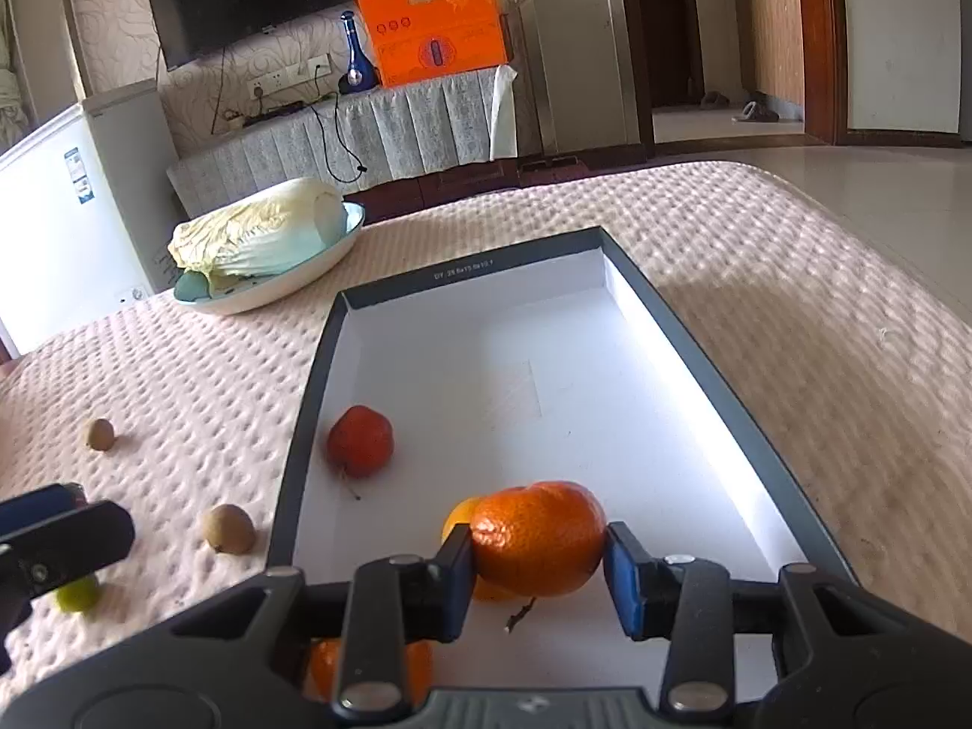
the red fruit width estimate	1.2 inches
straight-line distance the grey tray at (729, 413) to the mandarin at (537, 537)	4.1 inches
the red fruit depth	9.5 inches
